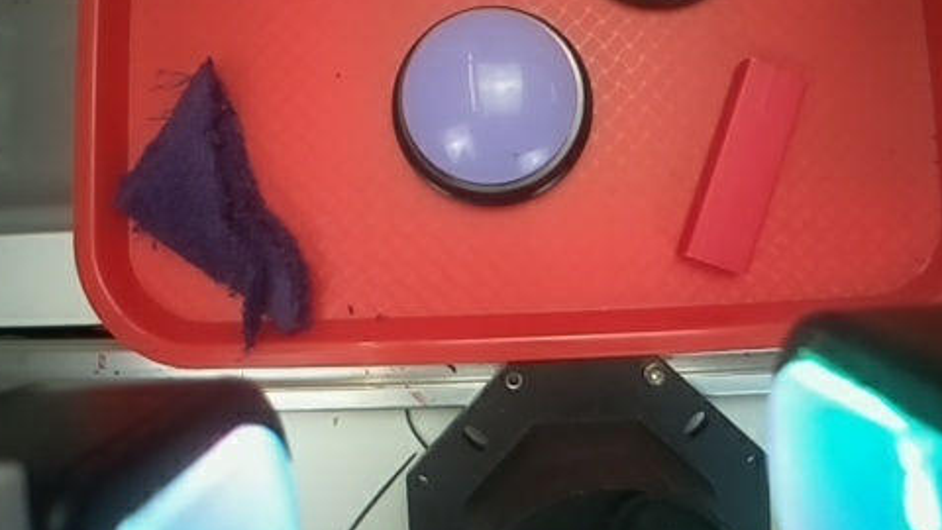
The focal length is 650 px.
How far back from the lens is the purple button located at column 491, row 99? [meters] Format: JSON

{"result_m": 0.259}

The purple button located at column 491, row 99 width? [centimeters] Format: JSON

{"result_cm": 7.8}

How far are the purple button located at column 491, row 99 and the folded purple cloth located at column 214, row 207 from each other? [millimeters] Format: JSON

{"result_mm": 123}

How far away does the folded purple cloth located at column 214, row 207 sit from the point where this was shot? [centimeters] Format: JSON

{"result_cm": 26.3}

